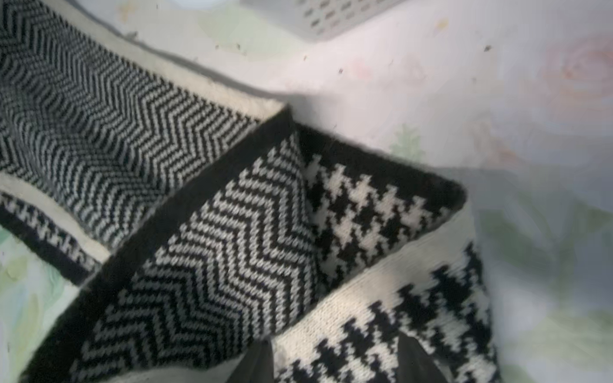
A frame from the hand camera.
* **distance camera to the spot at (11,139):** 0.30m
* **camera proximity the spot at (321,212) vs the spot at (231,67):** the spot at (321,212)
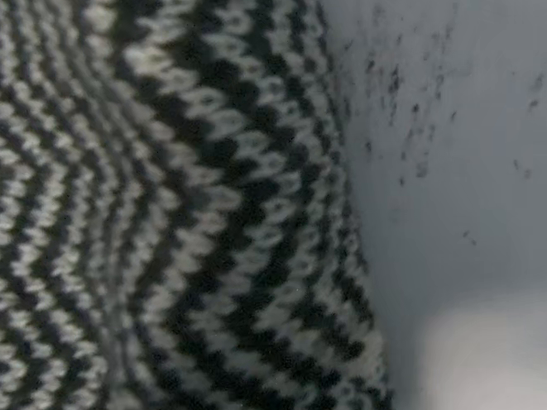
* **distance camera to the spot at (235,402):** 0.10m
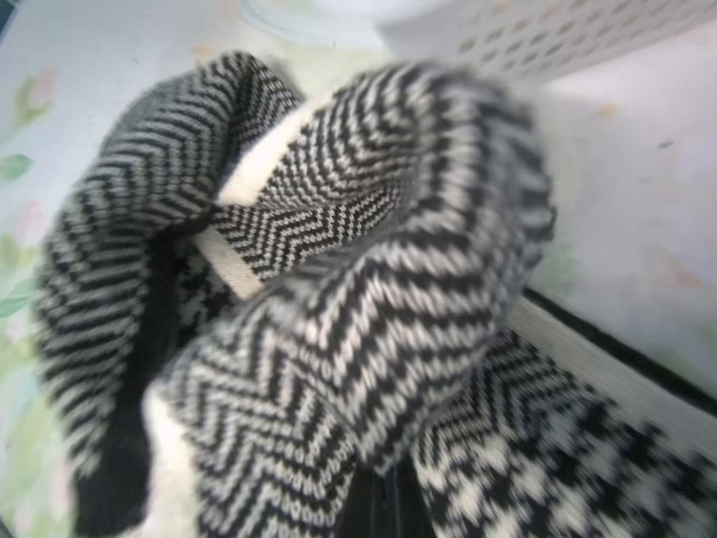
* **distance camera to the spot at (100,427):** 0.14m
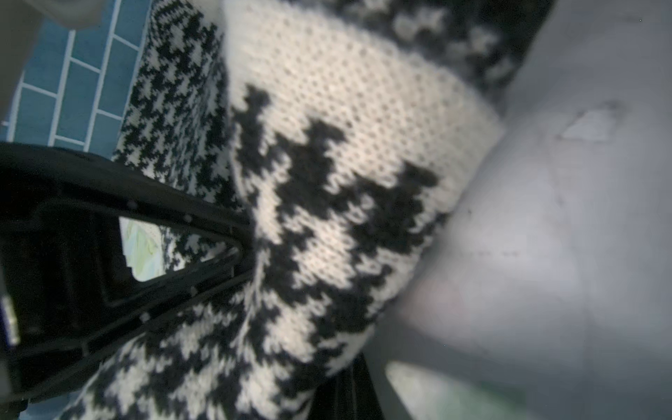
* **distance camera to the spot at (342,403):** 0.07m
